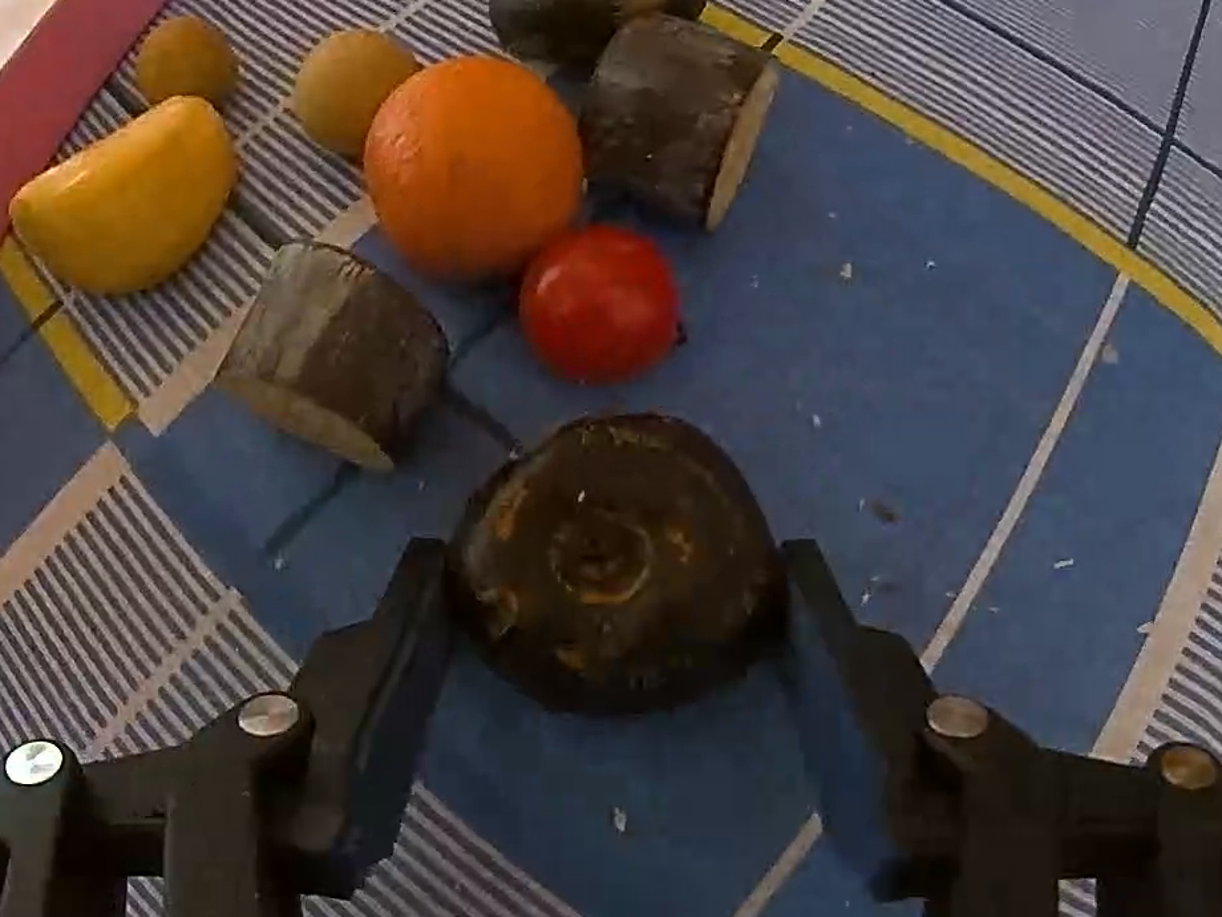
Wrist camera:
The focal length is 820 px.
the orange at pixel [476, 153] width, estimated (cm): 4
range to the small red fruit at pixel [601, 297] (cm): 13
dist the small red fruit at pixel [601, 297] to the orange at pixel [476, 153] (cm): 3
